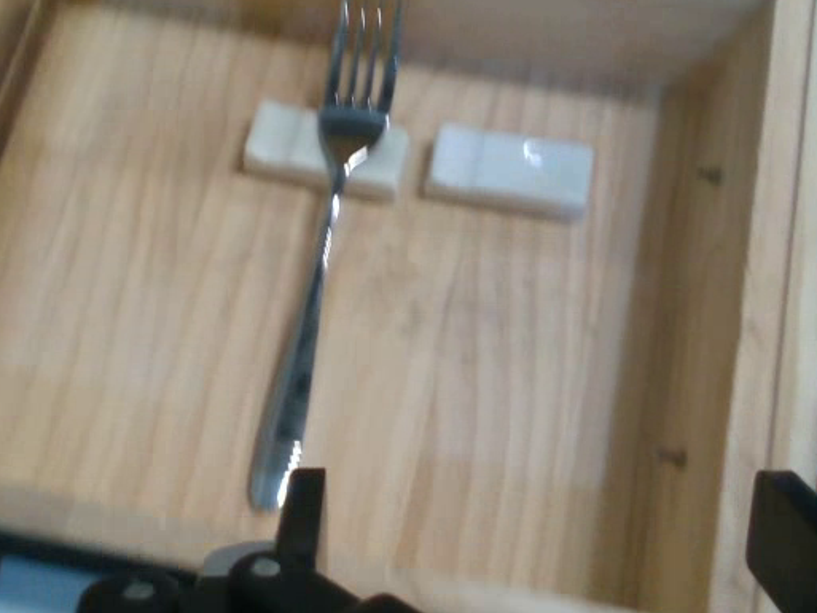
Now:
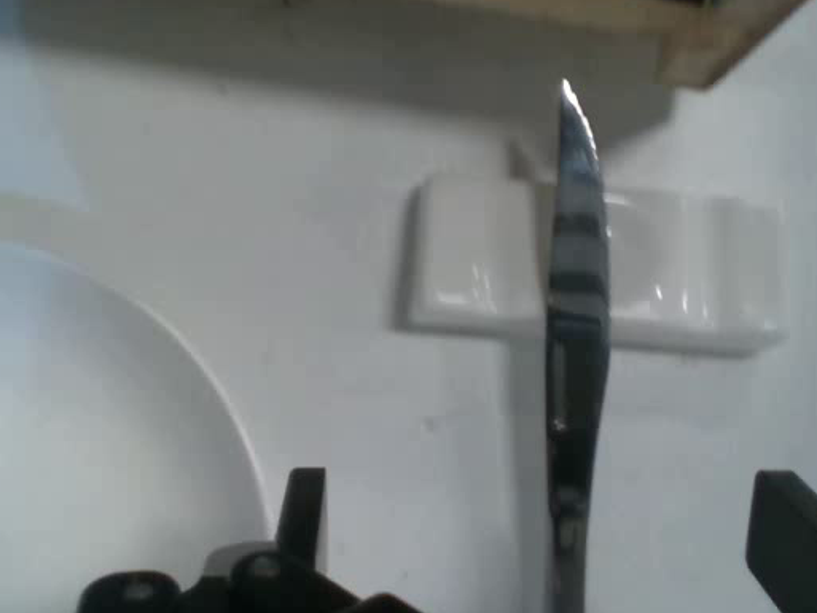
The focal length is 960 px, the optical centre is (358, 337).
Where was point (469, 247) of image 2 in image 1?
out of view
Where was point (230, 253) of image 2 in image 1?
out of view
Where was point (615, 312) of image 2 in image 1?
out of view
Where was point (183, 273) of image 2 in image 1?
out of view
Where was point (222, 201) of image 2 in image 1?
out of view
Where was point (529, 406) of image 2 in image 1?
out of view
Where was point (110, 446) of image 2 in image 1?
out of view
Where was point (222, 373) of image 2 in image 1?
out of view
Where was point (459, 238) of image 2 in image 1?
out of view
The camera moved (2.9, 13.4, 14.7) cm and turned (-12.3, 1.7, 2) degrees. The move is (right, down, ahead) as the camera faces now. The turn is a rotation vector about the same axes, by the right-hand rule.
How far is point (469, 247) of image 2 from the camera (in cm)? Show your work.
In image 1: out of view, so can't triangulate
Depth ≈ 26.1 cm
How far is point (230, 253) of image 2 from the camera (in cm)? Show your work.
In image 1: out of view, so can't triangulate
Depth ≈ 27.5 cm
